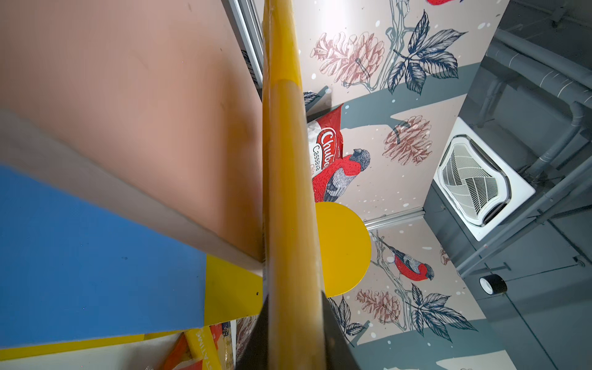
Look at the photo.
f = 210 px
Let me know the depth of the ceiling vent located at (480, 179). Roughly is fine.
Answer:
2061mm
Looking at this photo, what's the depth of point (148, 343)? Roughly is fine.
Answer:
469mm
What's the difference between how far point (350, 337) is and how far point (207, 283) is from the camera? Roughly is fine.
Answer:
315mm
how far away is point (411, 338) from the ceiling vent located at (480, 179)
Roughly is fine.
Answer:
2001mm
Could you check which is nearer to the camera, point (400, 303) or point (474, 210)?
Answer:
Point (400, 303)
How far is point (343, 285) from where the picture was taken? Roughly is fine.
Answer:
432mm
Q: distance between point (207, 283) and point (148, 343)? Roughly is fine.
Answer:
173mm
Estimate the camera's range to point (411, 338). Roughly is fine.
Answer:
760mm
